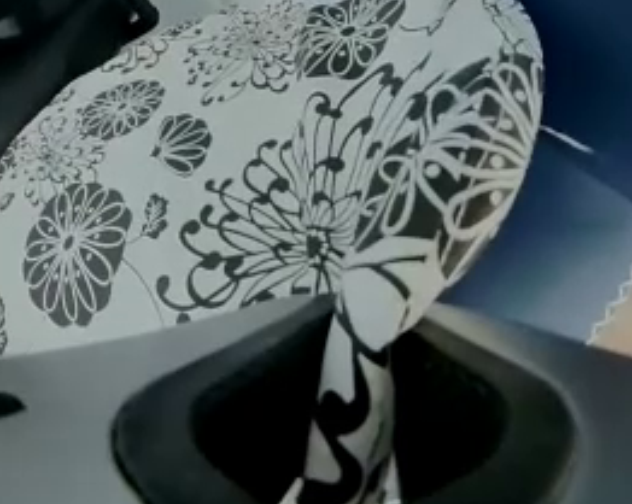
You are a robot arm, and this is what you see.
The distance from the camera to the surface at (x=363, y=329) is 0.093 m.
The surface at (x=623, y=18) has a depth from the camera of 0.089 m.
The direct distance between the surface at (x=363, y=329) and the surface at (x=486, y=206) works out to 0.047 m.
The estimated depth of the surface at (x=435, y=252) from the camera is 0.094 m.
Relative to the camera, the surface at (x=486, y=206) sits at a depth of 0.096 m.
